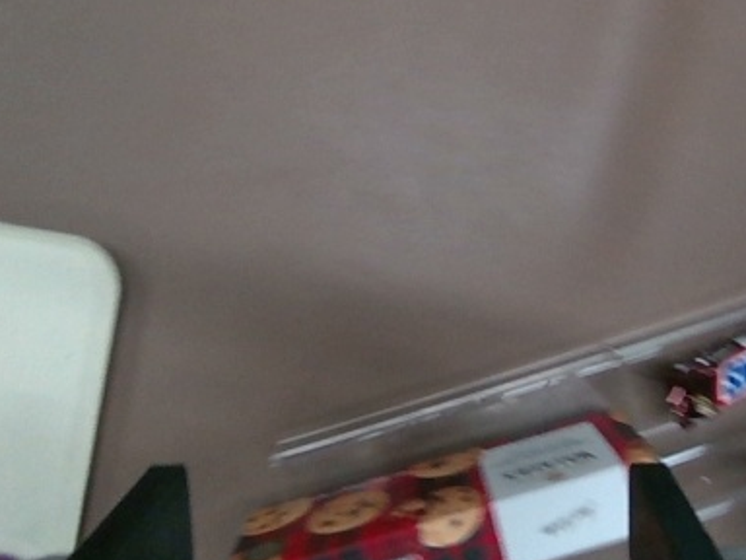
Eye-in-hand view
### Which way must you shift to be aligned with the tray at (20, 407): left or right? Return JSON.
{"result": "left"}

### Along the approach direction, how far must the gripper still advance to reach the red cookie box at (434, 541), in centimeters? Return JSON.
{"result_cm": 21.8}

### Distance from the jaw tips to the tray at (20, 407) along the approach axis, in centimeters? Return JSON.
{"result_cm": 30.8}

